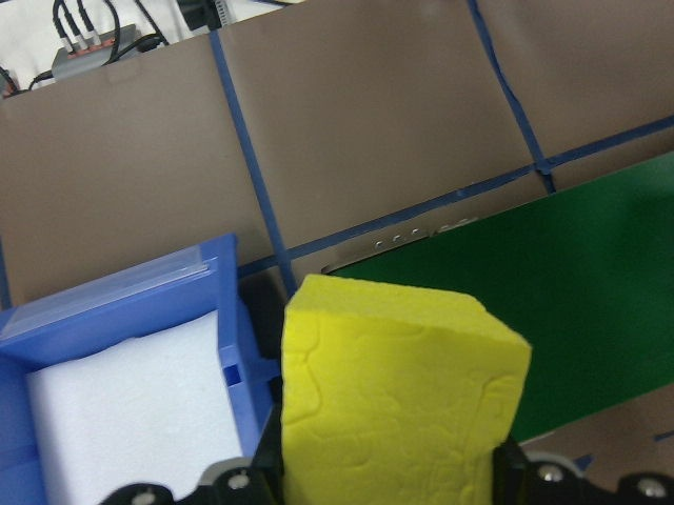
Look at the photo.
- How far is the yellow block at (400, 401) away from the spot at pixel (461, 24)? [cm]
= 43.5
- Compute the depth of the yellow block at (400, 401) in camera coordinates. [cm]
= 11.5
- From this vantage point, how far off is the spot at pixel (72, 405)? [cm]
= 37.1
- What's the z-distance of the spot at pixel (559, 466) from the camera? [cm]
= 10.8
